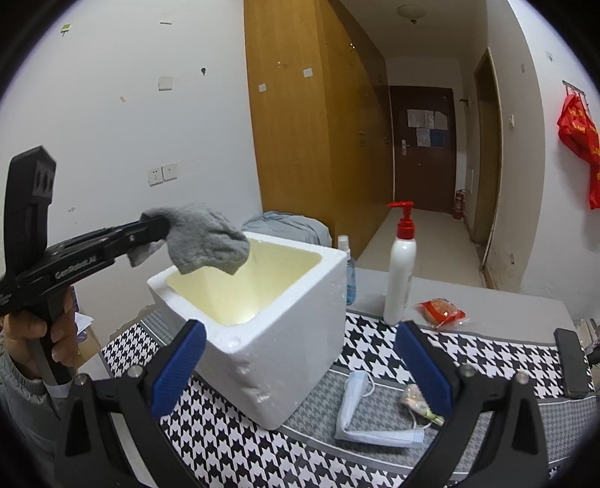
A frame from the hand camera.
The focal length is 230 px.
Operator: quick check: the spot at x=146, y=306 or the white foam box @ x=285, y=338 closer to cam?
Robot: The white foam box @ x=285, y=338, by the look of it.
Operator: Between the white foam box @ x=285, y=338 and the pump bottle @ x=400, y=270, how far is it? Use metres. A rough figure will do.
Robot: It's about 0.21 m.
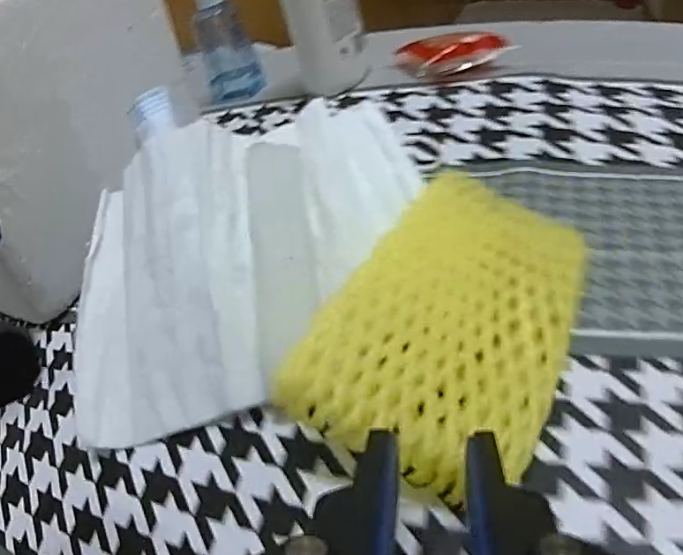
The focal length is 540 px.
Operator: quick check: the spot at x=580, y=99 or the white folded cloth @ x=218, y=272 closer to cam?
Robot: The white folded cloth @ x=218, y=272, by the look of it.
Operator: Between the spot at x=536, y=392 and the white folded cloth @ x=218, y=272, how far is it? Use metres. A rough figure will do.
Robot: It's about 0.12 m.
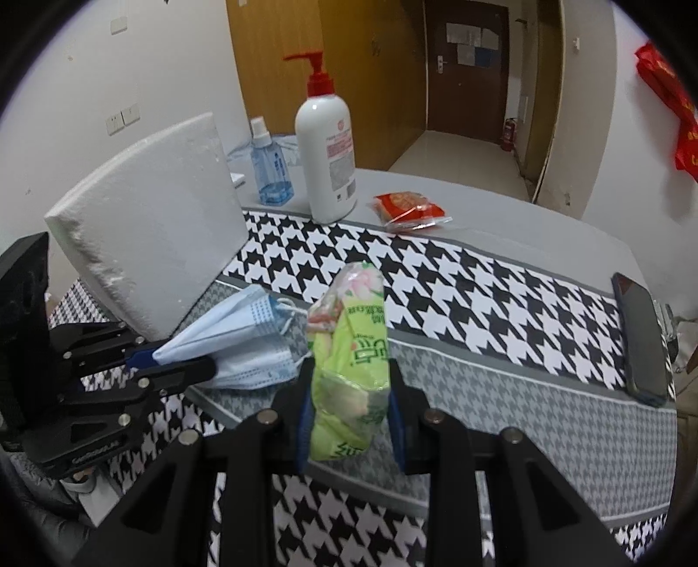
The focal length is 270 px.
Operator: quick check: the houndstooth cloth @ x=480, y=279 or the green packet @ x=354, y=349 closer to cam?
Robot: The green packet, by the look of it.
Operator: Between the green packet @ x=354, y=349 and the spot at x=185, y=401, how far is it? Use metres. A rough figure will do.
Robot: It's about 0.17 m.
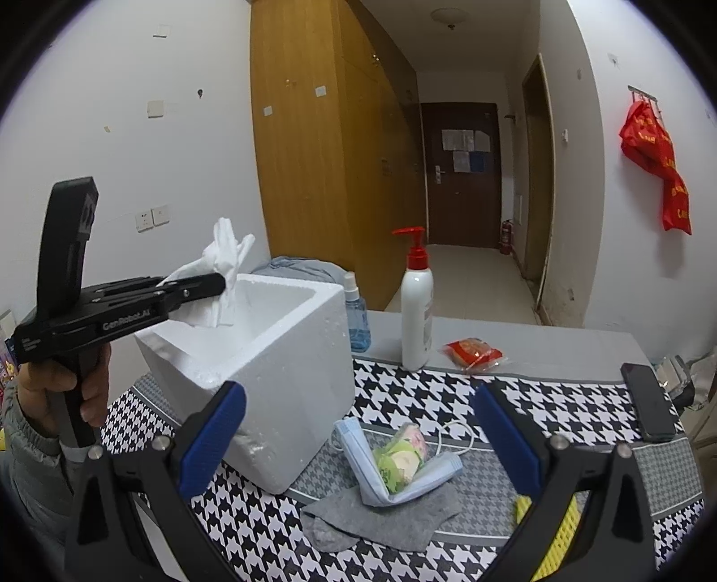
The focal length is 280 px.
Operator: quick check: the small blue spray bottle @ x=356, y=318 or the grey sock @ x=385, y=519 closer to cam?
Robot: The grey sock, by the look of it.
Operator: Between the spot at x=508, y=330 and the white foam box @ x=278, y=358, how far is it? Use metres. A rough figure will do.
Robot: It's about 0.42 m.
